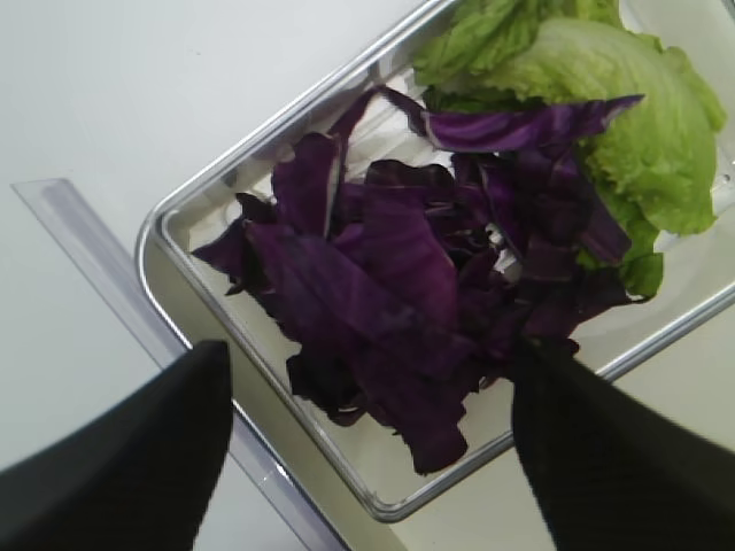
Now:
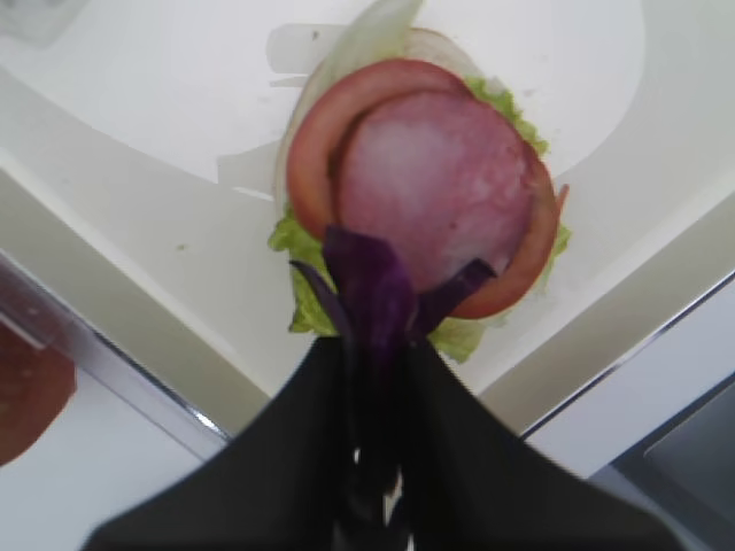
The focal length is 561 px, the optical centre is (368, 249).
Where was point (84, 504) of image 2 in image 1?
out of view
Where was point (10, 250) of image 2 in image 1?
out of view
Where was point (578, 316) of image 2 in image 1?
out of view
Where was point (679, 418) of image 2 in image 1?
out of view
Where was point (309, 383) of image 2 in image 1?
on the gripper
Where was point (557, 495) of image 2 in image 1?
on the gripper
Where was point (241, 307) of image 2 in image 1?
out of view
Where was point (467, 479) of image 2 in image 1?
on the gripper
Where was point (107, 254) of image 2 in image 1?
out of view
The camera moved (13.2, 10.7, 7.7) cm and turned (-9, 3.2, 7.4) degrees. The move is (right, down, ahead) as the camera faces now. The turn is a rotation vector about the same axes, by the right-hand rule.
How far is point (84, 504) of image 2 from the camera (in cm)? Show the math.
In image 1: out of view, so can't triangulate
Depth ≈ 23.7 cm
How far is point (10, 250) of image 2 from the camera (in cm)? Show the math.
In image 1: out of view, so can't triangulate
Depth ≈ 18.1 cm
